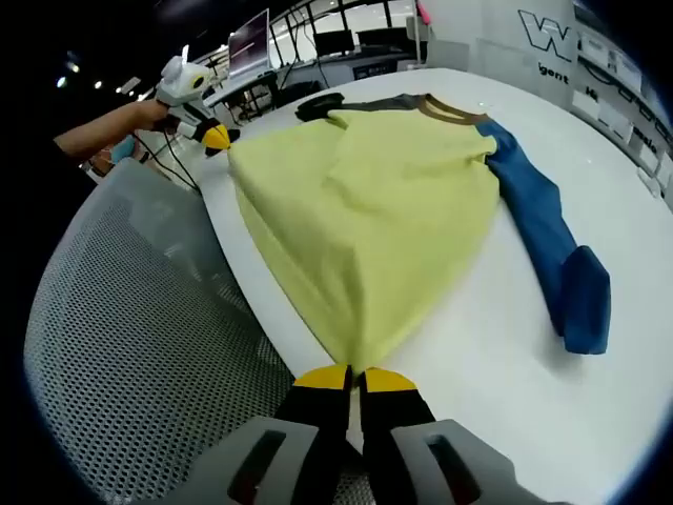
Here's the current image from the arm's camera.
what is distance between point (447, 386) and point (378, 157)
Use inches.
It comes to 9.0in.
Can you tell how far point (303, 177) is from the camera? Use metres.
0.228m from the camera.
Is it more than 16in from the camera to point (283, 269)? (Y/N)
N.
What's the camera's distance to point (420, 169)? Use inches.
That's 8.0in.
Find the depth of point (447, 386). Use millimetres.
Depth: 107mm.
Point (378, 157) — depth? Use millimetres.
I'd say 230mm.
